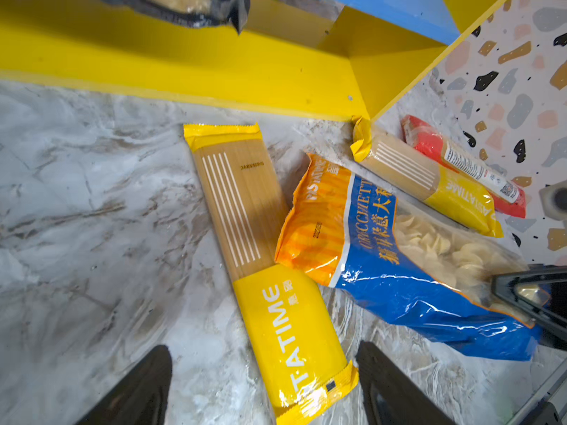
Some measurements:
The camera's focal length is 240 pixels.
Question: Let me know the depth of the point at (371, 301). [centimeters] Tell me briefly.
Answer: 19.9 cm or so.

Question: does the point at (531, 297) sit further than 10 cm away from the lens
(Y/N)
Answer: Y

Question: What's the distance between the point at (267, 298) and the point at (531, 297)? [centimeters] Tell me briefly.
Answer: Somewhere around 21.2 cm.

